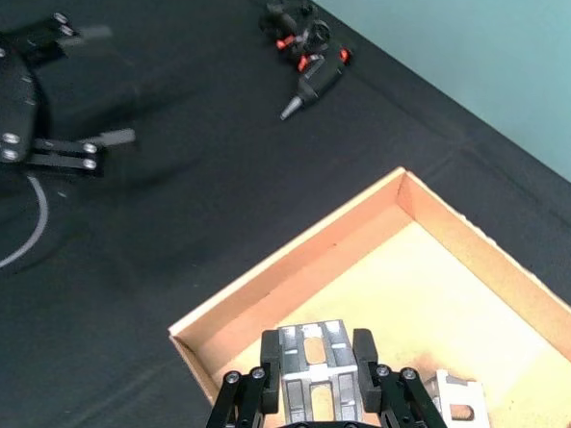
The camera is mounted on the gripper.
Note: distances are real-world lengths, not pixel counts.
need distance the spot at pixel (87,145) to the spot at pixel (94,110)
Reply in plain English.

I'd say 7.1 in.

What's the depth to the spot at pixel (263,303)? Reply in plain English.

10.6 in or so.

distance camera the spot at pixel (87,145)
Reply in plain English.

I'd say 8.9 in.

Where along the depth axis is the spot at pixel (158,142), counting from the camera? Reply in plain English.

I'd estimate 14.0 in.

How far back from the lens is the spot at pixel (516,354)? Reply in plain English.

Looks like 9.8 in.

